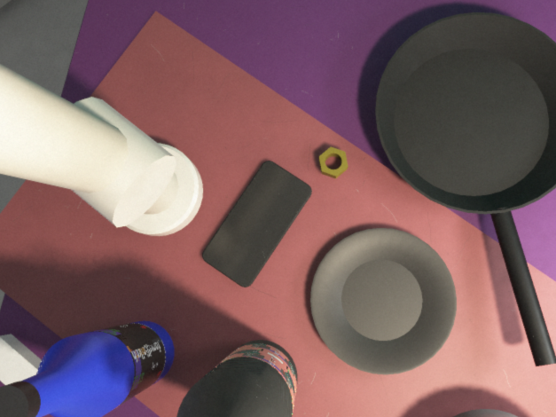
Going straight from the pan at (479, 130) to the nut at (337, 154) covers 18 centimetres.
The depth of the plate at (383, 301) is 66 centimetres.
The scene depth at the nut at (337, 154) is 67 centimetres.
The range from the camera to the pan at (479, 130) is 68 centimetres.
The phone at (256, 224) appears at a camera distance of 67 centimetres.
